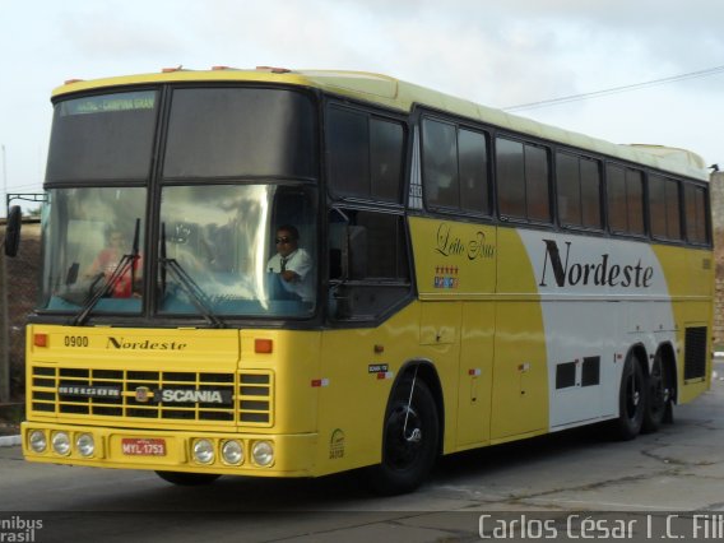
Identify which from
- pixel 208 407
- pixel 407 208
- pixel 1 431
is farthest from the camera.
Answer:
pixel 1 431

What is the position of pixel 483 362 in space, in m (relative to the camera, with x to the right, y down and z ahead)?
(1.20, 0.90, 12.50)

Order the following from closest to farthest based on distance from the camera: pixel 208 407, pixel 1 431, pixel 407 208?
pixel 208 407 → pixel 407 208 → pixel 1 431

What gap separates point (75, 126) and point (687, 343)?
1085cm

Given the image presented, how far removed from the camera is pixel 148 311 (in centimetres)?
971

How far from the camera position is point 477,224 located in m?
12.4

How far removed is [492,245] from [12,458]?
5.72m

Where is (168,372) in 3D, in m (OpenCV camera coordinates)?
(-1.45, 0.76, 9.52)

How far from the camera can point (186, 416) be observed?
31.2 ft

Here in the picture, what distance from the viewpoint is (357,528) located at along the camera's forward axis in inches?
370

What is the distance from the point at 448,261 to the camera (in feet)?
38.7

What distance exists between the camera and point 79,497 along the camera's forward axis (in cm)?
1116

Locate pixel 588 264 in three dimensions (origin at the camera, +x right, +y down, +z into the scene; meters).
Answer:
(2.68, -0.08, 15.02)

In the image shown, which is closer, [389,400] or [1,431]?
[389,400]

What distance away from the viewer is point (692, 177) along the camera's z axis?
61.5 feet

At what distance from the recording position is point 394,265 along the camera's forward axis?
430 inches

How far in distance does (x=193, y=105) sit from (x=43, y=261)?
70.6 inches

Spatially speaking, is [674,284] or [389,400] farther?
[674,284]

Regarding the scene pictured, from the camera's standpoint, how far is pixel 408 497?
11.0 m

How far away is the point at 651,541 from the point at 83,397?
173 inches

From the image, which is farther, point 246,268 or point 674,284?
point 674,284

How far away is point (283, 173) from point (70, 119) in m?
2.07

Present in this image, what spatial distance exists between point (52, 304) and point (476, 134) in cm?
467
